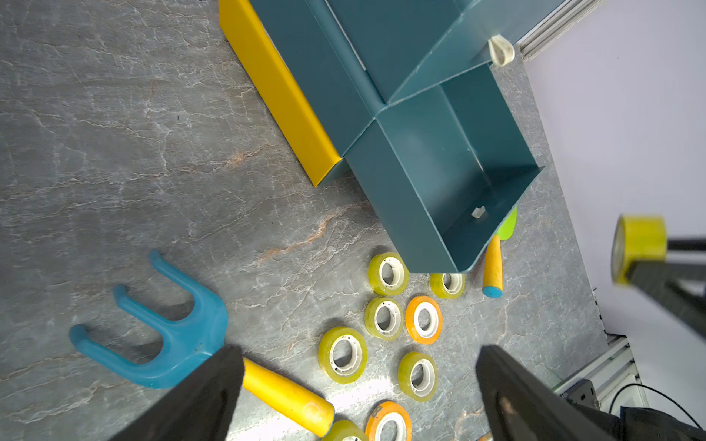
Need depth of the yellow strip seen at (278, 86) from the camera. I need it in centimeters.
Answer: 24.3 centimeters
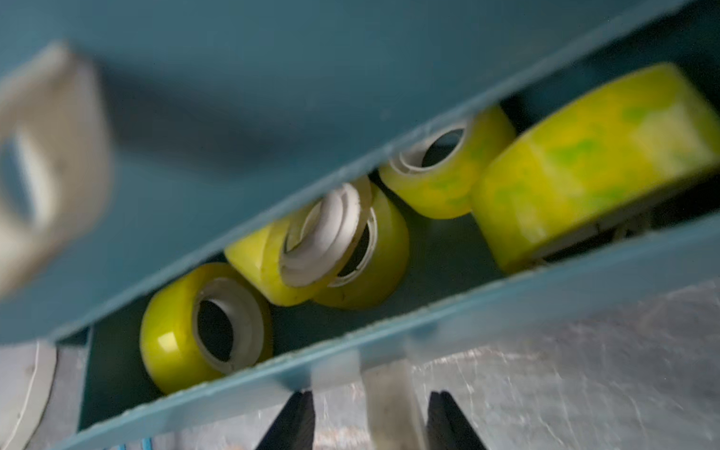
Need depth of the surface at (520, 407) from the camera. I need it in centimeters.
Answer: 15.7 centimeters
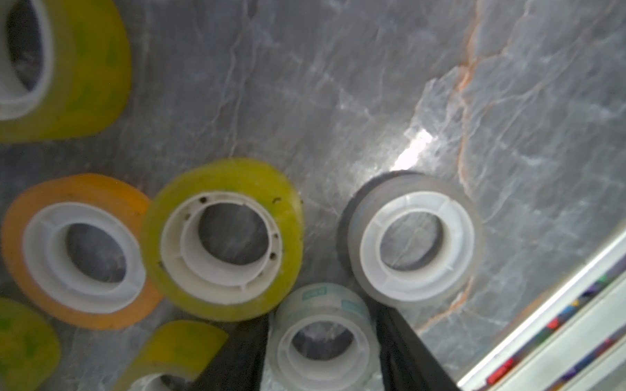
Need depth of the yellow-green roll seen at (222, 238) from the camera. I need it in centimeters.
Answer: 8.8 centimeters
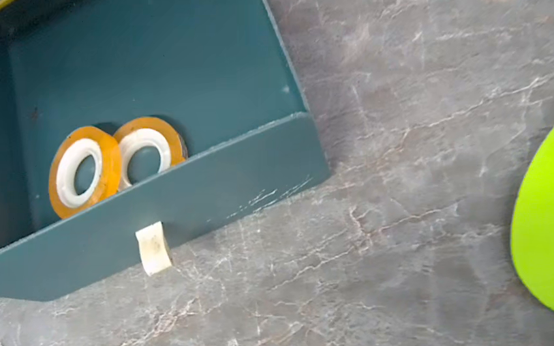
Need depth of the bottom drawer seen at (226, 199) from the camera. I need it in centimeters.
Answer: 21.2 centimeters
